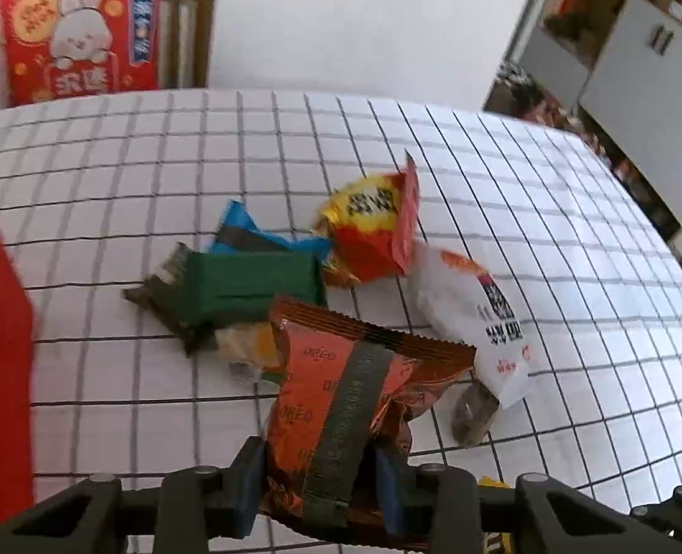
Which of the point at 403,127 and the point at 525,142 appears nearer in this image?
the point at 403,127

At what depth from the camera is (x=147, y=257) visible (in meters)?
0.330

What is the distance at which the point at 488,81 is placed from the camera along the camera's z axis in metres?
1.265

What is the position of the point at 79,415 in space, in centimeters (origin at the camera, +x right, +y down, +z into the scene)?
(-16.1, 8.1, 24.4)

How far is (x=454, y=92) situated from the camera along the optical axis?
4.183 feet

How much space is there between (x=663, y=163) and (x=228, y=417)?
7.664 feet

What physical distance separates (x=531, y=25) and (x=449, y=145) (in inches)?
107.74

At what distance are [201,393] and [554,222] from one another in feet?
1.297

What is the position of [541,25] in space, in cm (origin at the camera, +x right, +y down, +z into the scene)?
(127.6, -164.4, 246.6)

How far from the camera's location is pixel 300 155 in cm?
44.1

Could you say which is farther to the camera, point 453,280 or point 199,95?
point 199,95

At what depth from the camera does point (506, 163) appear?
51.6 cm

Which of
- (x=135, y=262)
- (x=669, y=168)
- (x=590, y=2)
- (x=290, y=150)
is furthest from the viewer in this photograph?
(x=590, y=2)

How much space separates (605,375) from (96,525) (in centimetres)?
39.3

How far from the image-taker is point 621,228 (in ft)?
1.640

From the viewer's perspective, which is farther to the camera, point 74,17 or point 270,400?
point 74,17

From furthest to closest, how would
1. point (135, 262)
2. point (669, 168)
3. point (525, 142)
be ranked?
point (669, 168)
point (525, 142)
point (135, 262)

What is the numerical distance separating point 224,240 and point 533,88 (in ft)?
9.039

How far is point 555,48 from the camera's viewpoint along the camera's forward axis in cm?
236.3

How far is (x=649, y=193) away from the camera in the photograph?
6.420 ft

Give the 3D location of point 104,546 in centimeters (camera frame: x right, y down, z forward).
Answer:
(-4.2, 4.6, 6.4)

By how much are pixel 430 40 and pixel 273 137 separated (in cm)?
89.6

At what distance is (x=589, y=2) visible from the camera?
7.429 ft
